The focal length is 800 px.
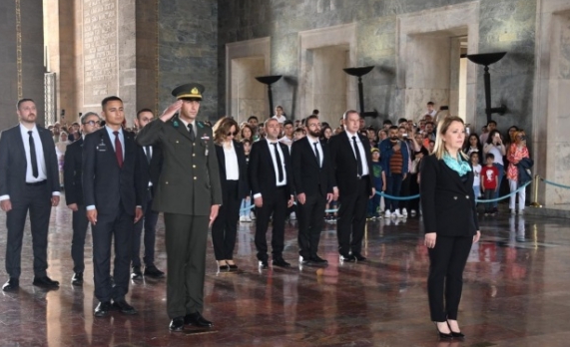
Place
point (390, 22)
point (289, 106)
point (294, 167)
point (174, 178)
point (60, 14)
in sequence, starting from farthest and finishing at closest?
1. point (60, 14)
2. point (289, 106)
3. point (390, 22)
4. point (294, 167)
5. point (174, 178)

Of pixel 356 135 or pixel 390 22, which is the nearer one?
pixel 356 135

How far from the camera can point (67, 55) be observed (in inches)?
1118

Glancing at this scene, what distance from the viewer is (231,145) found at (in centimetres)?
869

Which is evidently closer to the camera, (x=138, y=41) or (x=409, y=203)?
(x=409, y=203)

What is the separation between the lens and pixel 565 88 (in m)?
14.7

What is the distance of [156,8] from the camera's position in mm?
22340

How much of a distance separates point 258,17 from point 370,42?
4.79 m

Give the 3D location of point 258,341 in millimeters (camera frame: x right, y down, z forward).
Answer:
(-196, 1222, 5784)

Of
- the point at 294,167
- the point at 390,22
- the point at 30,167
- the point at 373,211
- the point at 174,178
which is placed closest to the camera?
the point at 174,178

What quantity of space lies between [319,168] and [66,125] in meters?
17.4

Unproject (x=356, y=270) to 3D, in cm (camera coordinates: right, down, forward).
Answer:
(79, 107, 874)

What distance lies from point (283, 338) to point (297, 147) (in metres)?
3.68

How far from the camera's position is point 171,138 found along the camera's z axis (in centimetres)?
604

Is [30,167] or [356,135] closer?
[30,167]

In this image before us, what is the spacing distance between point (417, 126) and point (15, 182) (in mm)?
10230

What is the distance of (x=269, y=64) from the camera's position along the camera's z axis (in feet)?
71.4

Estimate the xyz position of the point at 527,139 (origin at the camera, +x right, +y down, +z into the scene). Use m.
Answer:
(4.55, -0.65, 15.01)

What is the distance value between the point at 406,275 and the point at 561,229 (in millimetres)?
4925

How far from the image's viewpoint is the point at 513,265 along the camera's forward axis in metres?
9.03

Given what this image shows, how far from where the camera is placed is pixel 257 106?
23.5m

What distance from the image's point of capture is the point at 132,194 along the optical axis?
679 cm

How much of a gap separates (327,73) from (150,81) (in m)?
5.12
